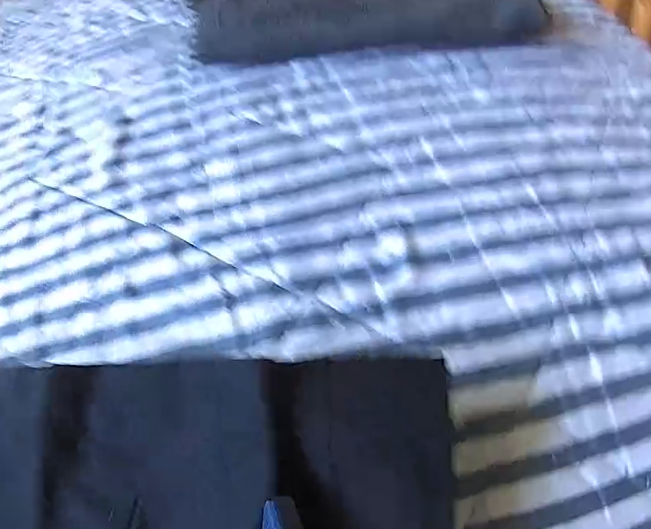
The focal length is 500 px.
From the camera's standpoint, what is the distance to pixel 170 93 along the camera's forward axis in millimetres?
334

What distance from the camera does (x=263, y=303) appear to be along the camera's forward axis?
0.23 metres

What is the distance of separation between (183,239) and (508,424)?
18.2 cm

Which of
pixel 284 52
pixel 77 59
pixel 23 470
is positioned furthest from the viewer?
pixel 77 59

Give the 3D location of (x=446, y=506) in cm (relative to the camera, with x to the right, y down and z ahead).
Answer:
(4.8, 8.3, 16.3)

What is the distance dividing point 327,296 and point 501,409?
0.09 m

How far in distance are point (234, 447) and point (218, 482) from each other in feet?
0.05

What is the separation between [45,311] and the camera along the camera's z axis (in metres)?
0.24

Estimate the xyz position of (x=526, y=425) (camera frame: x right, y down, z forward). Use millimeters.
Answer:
(87, 61, 190)

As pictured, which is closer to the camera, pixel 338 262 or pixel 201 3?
pixel 338 262

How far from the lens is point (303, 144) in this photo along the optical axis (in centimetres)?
29.1

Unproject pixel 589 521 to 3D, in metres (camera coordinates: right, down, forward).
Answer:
(0.115, 0.092, 0.165)

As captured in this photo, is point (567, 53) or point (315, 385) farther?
point (567, 53)

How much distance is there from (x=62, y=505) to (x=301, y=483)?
107mm

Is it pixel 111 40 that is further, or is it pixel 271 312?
pixel 111 40

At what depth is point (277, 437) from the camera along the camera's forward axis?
0.593ft

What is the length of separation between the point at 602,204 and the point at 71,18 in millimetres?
530

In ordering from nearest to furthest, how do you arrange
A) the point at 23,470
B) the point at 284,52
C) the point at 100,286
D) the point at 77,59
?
1. the point at 23,470
2. the point at 100,286
3. the point at 284,52
4. the point at 77,59

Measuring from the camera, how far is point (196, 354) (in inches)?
8.51

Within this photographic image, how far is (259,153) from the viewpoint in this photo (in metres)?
0.29

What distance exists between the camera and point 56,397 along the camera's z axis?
0.659 ft

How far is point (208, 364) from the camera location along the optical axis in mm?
200

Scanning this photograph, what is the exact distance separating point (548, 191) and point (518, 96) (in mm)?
86
